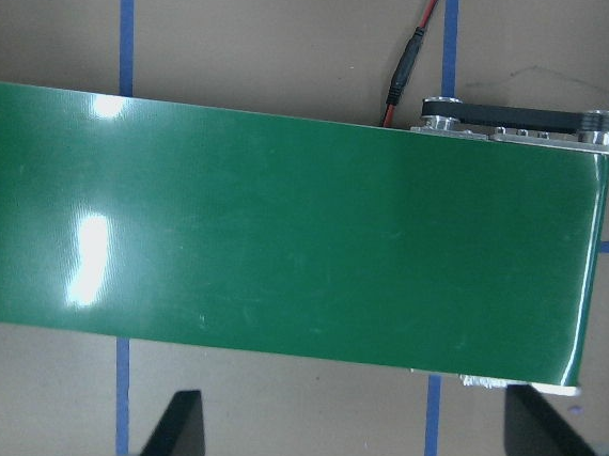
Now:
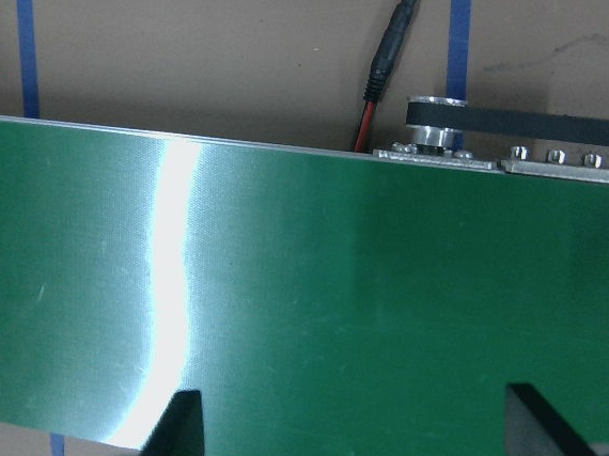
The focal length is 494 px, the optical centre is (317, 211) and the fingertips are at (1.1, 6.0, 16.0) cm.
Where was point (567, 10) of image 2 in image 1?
[517, 50]
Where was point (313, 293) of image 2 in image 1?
[365, 221]
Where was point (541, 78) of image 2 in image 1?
[502, 92]
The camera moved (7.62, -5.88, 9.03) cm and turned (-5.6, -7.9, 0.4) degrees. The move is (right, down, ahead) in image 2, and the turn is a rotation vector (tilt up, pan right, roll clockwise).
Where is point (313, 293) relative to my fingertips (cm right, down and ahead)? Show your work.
Match in image 1: (365, 221)
Lens distortion: small
Corrected for the turn = (365, 221) rotated by (5.6, 7.9, -0.4) degrees = (435, 172)
Disparity in x = 435 - 313 = 122 px
Pixels from centre = 435 - 317 = 118 px
Depth = (focal length * move right - pixels from centre * move ahead) / disparity = (494 * 7.62 - 118 * 9.03) / 122 = (3764.28 - 1065.54) / 122 = 2698.74 / 122 = 22.1 cm
Right of the camera = (x - centre x) * depth / focal length = (313 - 317) * 22.1 / 494 = -0.2 cm
Down from the camera = (y - centre y) * depth / focal length = (293 - 211) * 22.1 / 494 = 3.7 cm
From the fingertips = (right, down, depth) - fingertips = (-0.2, 3.7, 22.1) - (1.1, 6.0, 16.0) = (-1.3, -2.3, 6.1) cm
Would the fingertips close on that exact spot? no
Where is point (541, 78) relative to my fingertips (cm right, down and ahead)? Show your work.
Match in image 1: (502, 92)
Lens distortion: small
Corrected for the turn = (502, 92) rotated by (5.6, 7.9, -0.4) degrees = (591, 28)
Disparity in x = 591 - 541 = 50 px
Pixels from centre = 591 - 317 = 274 px
Depth = (focal length * move right - pixels from centre * move ahead) / disparity = (494 * 7.62 - 274 * 9.03) / 50 = (3764.28 - 2474.22) / 50 = 1290.06 / 50 = 25.8 cm
Right of the camera = (x - centre x) * depth / focal length = (541 - 317) * 25.8 / 494 = 11.7 cm
Down from the camera = (y - centre y) * depth / focal length = (78 - 211) * 25.8 / 494 = -6.9 cm
From the fingertips = (right, down, depth) - fingertips = (11.7, -6.9, 25.8) - (1.1, 6.0, 16.0) = (10.6, -12.9, 9.8) cm
Would the fingertips close on that exact spot? no
